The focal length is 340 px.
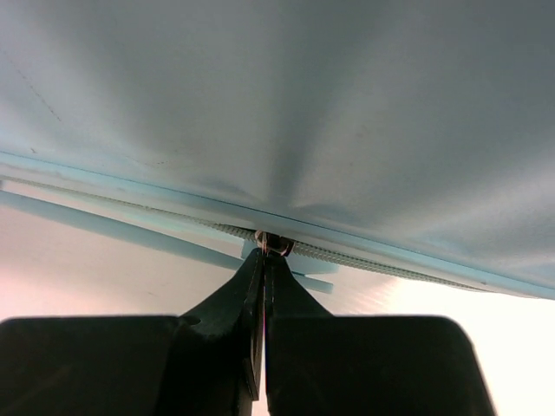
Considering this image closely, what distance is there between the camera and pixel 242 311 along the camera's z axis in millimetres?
80

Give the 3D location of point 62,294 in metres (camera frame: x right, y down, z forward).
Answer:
(-0.152, 0.059, 0.238)

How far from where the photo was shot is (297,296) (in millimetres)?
90

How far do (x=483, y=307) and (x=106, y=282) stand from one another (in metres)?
0.272

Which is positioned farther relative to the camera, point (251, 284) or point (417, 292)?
point (417, 292)

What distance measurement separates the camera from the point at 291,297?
0.089 meters

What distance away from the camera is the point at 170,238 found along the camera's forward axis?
0.814ft

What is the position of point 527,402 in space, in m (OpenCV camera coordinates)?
(0.174, 0.134, 0.237)

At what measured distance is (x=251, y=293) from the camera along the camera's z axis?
0.305ft

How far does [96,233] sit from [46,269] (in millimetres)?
42

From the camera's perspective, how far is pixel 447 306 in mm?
247

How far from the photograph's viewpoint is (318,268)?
249 millimetres

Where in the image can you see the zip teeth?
(371,265)

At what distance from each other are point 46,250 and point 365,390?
27.6 centimetres

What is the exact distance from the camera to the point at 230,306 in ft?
0.275

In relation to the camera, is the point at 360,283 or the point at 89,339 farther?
the point at 360,283

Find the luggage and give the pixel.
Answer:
(329, 113)

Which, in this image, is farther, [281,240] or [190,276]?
[190,276]

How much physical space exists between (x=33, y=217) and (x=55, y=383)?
0.269m
